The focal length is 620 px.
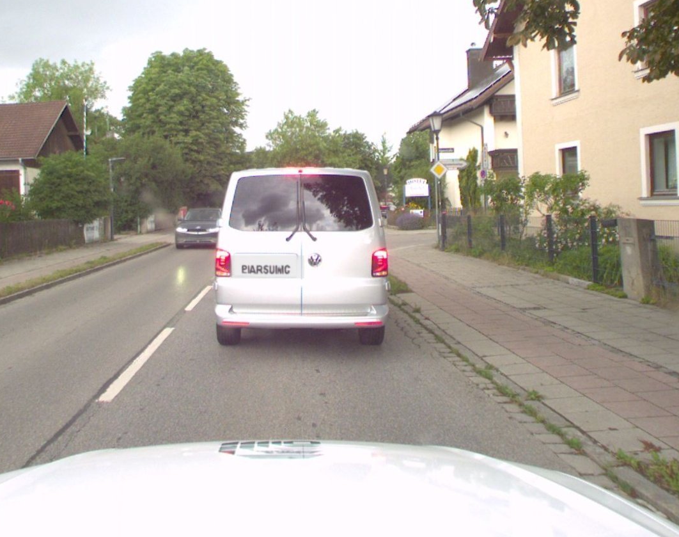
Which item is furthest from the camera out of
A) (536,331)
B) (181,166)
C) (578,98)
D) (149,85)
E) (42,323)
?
(149,85)

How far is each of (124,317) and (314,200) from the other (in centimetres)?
392

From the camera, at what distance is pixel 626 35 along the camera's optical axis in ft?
23.6

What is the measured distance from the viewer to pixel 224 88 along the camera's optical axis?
4911cm

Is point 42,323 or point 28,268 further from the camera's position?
point 28,268

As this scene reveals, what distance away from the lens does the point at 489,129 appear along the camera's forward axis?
3720 centimetres

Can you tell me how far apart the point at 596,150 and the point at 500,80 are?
855 inches

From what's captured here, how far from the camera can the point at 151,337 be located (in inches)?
288

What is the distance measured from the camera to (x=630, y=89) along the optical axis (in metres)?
14.7

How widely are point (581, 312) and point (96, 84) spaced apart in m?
43.2

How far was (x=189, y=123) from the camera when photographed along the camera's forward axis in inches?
1825

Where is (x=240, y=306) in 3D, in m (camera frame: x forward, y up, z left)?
(6.27, -0.37, 1.05)

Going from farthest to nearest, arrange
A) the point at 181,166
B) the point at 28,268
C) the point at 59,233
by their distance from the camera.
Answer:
1. the point at 181,166
2. the point at 59,233
3. the point at 28,268

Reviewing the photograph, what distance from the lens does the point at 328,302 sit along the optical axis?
628 centimetres

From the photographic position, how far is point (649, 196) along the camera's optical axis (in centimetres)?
1452

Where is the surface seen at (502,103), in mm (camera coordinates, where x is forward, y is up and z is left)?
(36673, 9520, -9132)

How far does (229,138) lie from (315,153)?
28772 millimetres

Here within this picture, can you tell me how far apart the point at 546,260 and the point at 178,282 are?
7280 millimetres

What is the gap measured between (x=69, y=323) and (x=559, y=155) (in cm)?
1446

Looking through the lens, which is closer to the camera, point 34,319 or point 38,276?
point 34,319

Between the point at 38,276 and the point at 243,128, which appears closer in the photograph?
the point at 38,276

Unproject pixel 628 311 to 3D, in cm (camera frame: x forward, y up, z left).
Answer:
(847, -48, -356)

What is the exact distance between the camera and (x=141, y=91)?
152 ft
